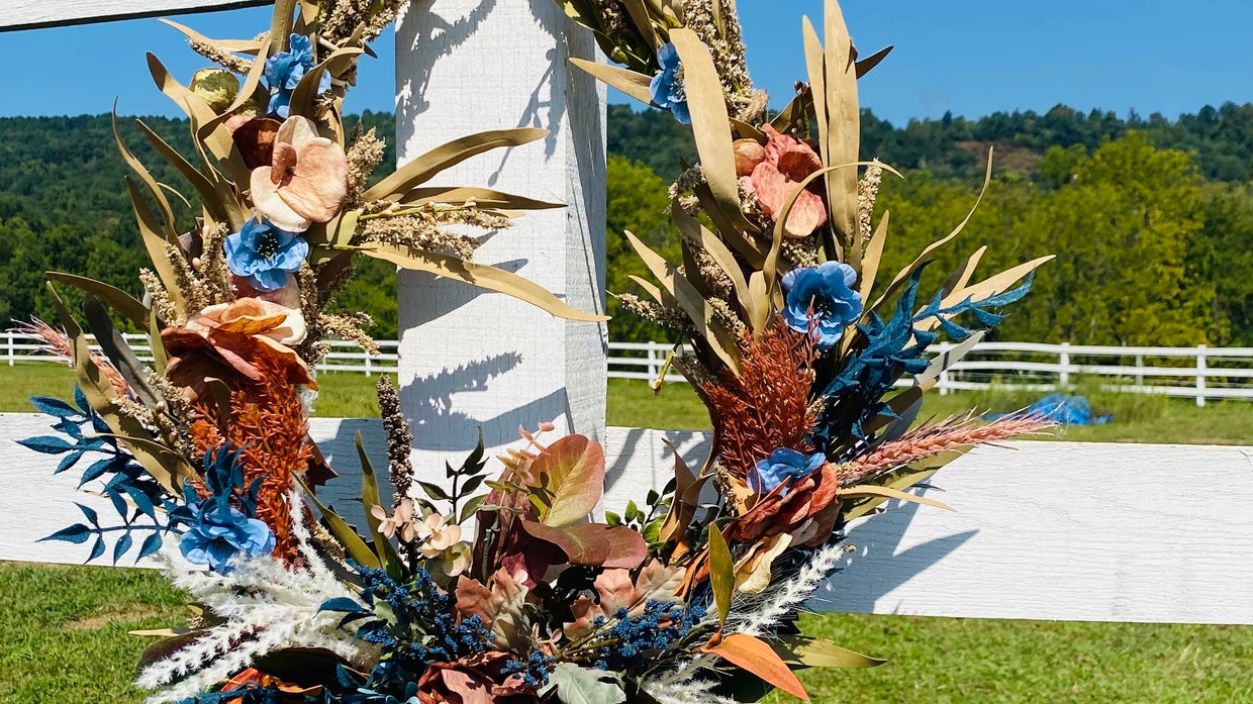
Q: closer to camera: the white wooden fence post located at (504, 28) or the white pampas grass located at (251, 616)?
a. the white pampas grass
b. the white wooden fence post
A: a
Q: Camera distance of the dried flower wreath located at (498, 603)?
a. 1044 mm
b. 1552 mm
A: a
